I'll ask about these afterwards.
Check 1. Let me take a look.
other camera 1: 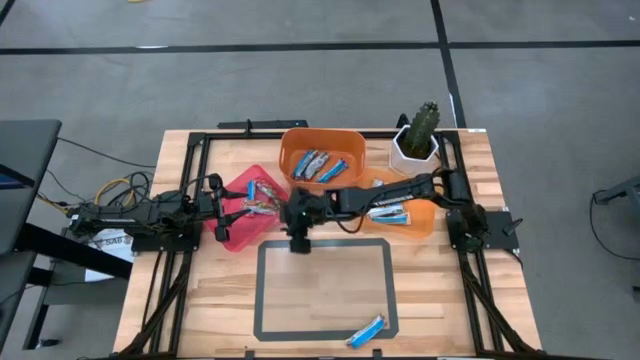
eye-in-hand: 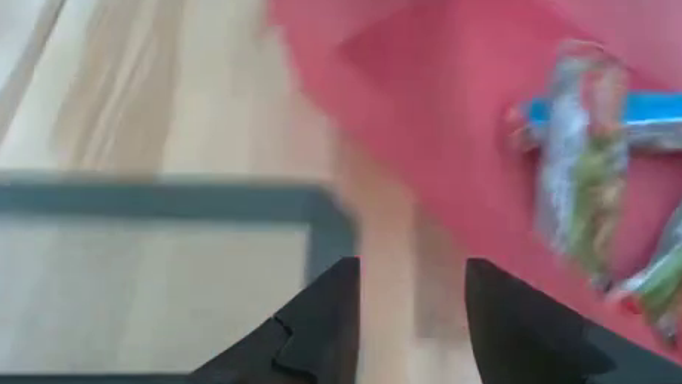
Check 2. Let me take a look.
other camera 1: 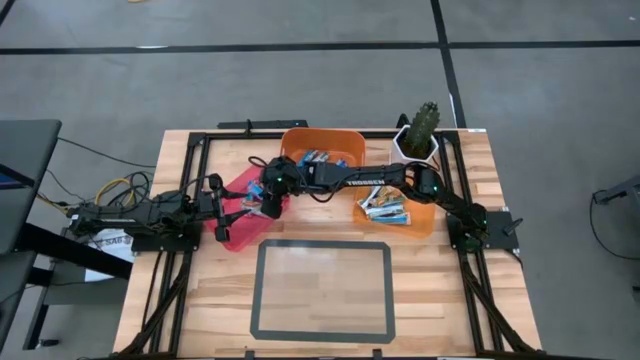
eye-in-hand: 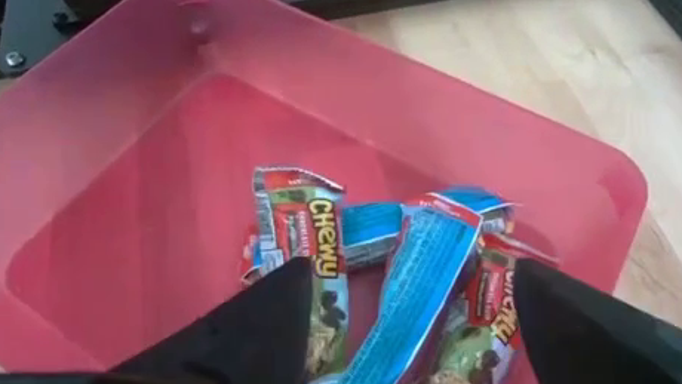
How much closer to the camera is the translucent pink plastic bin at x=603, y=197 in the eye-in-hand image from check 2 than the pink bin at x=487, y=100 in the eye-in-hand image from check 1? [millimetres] 81 mm
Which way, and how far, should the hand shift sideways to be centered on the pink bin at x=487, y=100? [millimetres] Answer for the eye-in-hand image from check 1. Right: 60 mm
